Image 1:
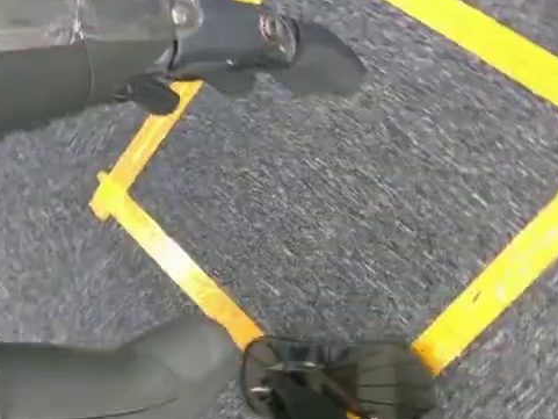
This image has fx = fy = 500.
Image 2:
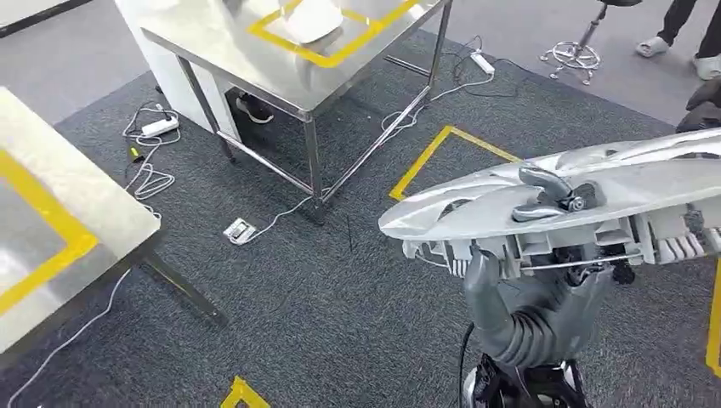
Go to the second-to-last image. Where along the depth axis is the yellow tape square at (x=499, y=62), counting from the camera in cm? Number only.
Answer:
58.1
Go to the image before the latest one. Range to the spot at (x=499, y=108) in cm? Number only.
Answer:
57.9
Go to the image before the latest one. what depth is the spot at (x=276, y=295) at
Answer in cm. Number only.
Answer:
63.8
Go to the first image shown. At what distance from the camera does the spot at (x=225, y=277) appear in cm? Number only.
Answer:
66.0
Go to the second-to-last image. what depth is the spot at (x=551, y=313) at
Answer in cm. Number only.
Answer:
55.0
